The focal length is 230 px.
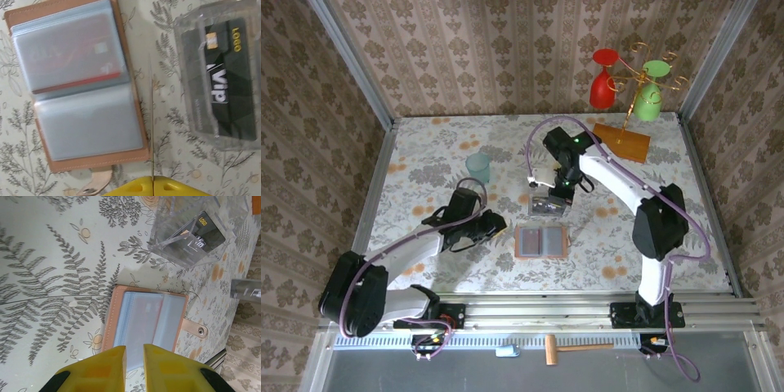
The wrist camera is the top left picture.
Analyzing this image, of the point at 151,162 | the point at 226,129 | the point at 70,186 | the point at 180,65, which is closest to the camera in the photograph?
the point at 226,129

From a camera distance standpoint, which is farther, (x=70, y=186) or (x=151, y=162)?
(x=70, y=186)

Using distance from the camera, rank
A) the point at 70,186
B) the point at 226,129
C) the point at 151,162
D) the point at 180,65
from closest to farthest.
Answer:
the point at 226,129 → the point at 180,65 → the point at 151,162 → the point at 70,186

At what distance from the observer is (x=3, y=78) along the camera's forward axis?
23.7 centimetres

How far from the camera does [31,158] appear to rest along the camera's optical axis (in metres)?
0.250

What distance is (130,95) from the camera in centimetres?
20.4

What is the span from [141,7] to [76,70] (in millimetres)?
80

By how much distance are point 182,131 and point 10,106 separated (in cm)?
17.5

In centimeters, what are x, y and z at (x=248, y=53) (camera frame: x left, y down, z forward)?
(-7.7, -2.9, 14.1)

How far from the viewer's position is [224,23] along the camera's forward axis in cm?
15.0

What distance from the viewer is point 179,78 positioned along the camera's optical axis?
0.663 feet

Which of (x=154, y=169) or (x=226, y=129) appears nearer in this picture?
(x=226, y=129)

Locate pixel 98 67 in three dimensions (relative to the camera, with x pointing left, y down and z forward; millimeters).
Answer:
(27, -26, 202)

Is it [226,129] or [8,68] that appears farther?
[8,68]

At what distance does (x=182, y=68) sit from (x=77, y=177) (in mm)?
155

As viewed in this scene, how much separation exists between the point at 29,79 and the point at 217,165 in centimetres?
19.3

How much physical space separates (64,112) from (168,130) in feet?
0.323

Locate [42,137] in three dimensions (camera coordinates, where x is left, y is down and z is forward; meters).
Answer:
(0.085, 0.038, 0.230)

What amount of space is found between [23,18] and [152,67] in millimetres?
124

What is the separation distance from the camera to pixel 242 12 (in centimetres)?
13.9

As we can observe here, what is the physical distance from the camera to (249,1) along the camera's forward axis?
0.438 ft

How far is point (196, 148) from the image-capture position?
0.211 meters

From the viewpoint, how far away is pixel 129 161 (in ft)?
0.717
